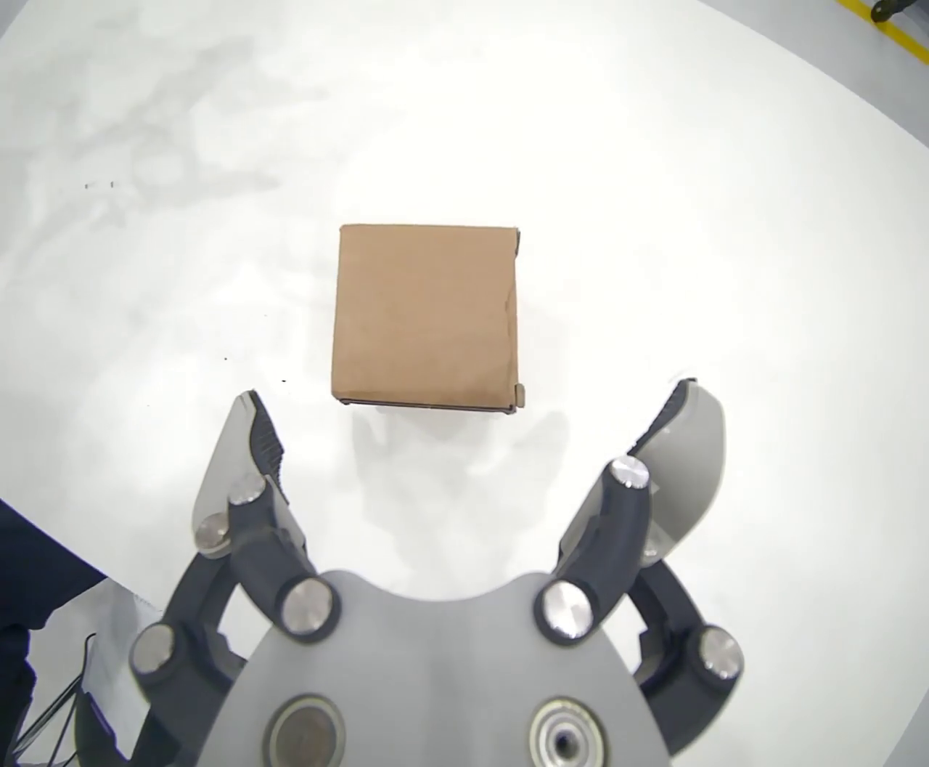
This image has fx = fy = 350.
A gripper closing on the carton needs an opening of about 82 millimeters.
The vector from the table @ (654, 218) to the carton @ (426, 317) has a length of 201 millimeters.
